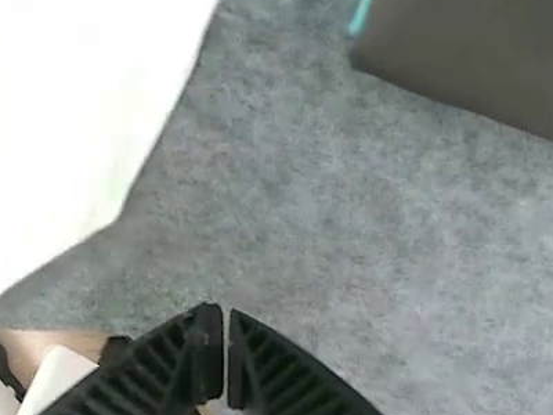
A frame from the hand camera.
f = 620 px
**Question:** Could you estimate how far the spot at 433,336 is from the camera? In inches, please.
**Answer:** The camera is 9.3 in from the spot at 433,336.

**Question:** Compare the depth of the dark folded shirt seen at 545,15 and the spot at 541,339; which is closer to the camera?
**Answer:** Looks like the dark folded shirt seen at 545,15.

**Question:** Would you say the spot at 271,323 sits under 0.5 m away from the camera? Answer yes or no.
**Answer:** Yes

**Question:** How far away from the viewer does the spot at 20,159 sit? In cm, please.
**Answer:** 19.5 cm, roughly.

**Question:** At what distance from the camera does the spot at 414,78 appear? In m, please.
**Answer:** Somewhere near 0.157 m.

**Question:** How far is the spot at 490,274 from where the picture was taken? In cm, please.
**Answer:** It's 22.8 cm away.

